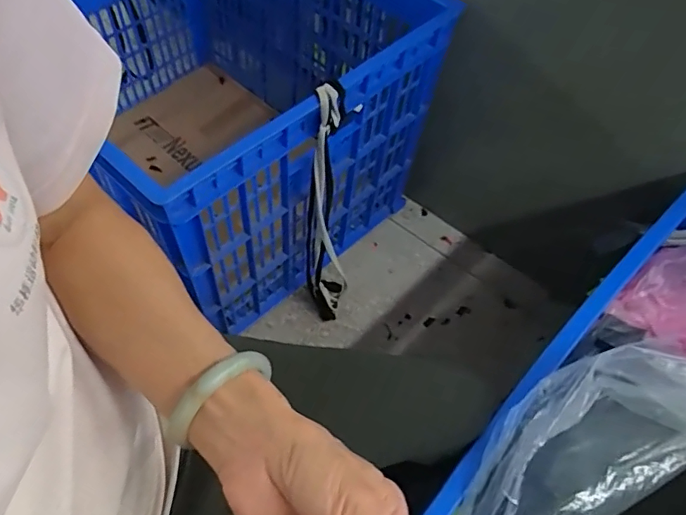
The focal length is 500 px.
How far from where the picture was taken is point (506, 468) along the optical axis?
1.754 ft

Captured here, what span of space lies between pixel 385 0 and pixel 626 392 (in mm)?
760

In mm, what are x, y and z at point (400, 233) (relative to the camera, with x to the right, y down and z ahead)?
(131, -54, 1235)

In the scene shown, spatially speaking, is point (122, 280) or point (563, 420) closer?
point (122, 280)

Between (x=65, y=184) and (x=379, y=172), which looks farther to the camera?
(x=379, y=172)

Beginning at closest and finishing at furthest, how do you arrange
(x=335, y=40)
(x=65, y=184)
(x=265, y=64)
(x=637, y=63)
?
(x=65, y=184) → (x=637, y=63) → (x=335, y=40) → (x=265, y=64)

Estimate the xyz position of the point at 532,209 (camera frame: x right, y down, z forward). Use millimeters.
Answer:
(385, -95, 1117)

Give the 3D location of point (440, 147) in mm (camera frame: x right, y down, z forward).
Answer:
(202, -233, 1144)

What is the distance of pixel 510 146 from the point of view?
1078mm

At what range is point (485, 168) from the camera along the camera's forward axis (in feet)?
3.750

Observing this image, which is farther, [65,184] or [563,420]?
[563,420]

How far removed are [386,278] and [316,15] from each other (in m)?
0.596

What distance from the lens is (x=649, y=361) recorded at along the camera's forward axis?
57.6 centimetres

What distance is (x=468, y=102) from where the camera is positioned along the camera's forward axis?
3.358ft

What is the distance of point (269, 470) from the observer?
23.3 cm

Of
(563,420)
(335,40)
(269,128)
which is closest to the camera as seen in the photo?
(563,420)

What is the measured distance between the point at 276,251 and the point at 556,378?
1.854 feet

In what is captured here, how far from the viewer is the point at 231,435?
244mm

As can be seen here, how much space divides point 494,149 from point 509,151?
29 millimetres

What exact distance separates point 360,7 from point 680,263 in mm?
710

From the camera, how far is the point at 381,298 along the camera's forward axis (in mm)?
1128

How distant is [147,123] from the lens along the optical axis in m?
1.360

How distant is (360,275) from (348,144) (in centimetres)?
34.2
